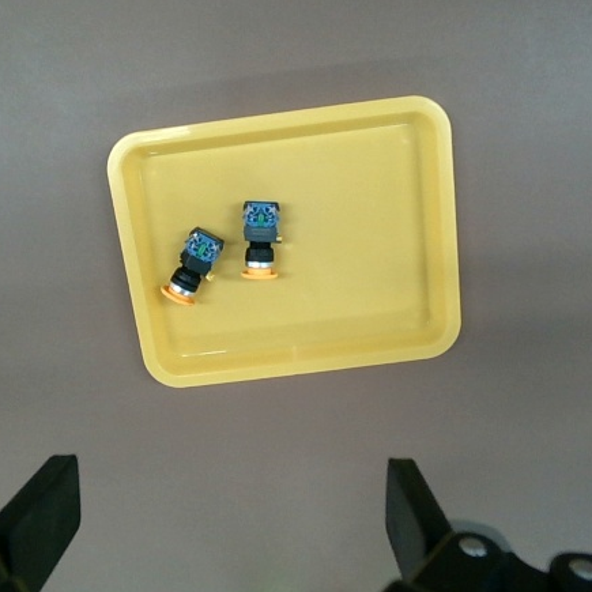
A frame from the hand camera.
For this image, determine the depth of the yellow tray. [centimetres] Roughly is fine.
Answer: 54
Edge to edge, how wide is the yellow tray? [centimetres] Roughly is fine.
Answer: 33
